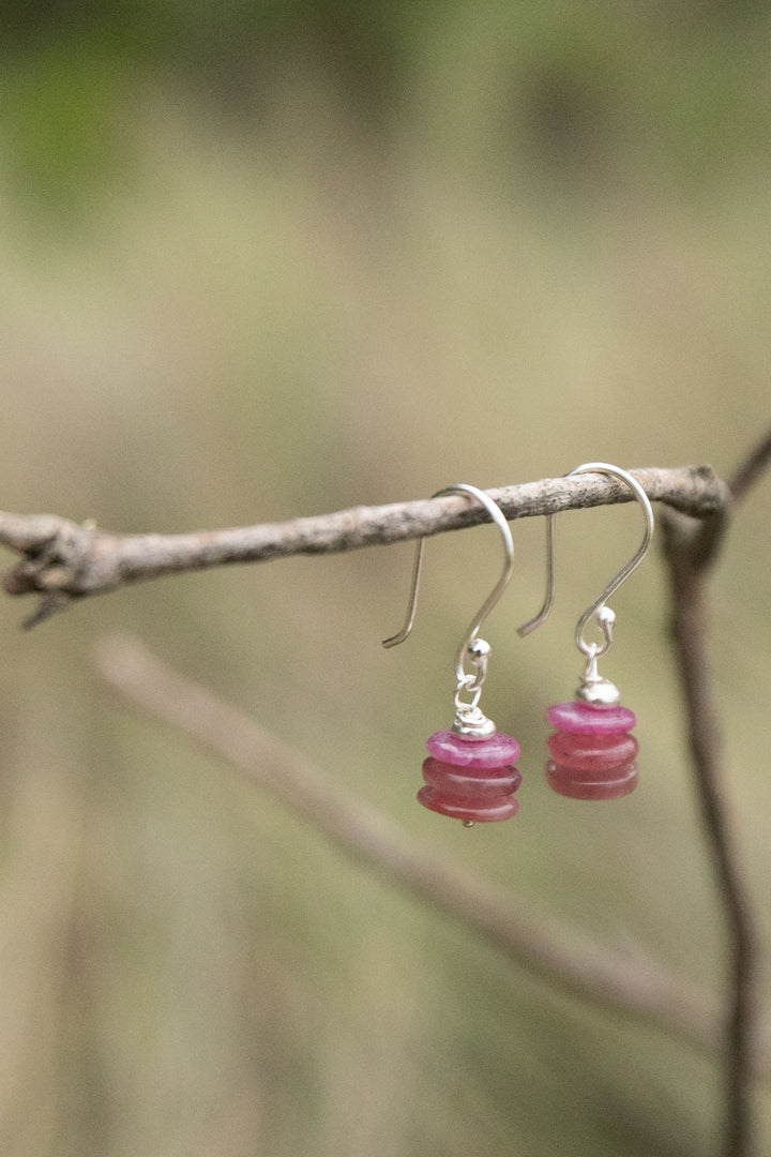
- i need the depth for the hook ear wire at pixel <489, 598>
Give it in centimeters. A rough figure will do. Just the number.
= 14
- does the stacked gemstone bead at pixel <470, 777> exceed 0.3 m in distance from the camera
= no
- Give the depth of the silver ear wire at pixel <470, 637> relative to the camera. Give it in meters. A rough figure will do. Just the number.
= 0.15
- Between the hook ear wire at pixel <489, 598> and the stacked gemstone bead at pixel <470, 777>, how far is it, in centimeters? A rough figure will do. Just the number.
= 2
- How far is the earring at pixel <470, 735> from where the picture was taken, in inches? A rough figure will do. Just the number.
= 6
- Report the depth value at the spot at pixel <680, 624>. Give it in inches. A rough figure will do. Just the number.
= 7
